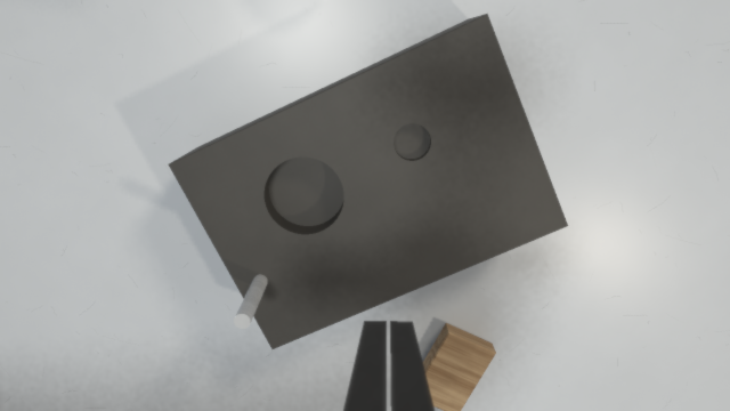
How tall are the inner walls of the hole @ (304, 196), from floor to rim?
0.014m.
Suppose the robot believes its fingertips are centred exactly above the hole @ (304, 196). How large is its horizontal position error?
0.039m.
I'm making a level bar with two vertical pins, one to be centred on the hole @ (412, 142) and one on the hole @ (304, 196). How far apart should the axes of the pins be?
0.061m.
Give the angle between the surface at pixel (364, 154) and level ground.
0°.
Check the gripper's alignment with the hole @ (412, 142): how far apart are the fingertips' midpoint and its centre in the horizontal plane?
0.037m.
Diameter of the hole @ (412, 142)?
0.019m.
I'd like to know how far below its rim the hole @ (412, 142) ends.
0.005m.
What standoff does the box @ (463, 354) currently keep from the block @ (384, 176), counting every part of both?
0.052m.
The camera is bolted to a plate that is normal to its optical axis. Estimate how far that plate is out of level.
16°.
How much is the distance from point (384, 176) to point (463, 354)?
0.139m.
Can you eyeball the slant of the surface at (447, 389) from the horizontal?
0°.
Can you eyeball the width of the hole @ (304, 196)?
0.041m.
